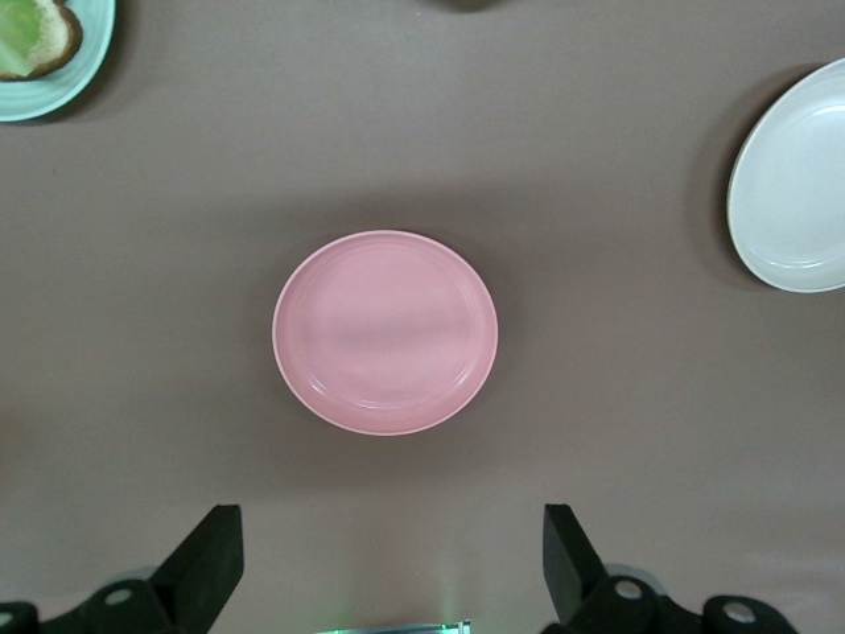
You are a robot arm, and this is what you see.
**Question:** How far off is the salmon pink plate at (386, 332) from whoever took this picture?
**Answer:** Approx. 0.471 m.

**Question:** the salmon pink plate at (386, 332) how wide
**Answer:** Approx. 0.199 m.

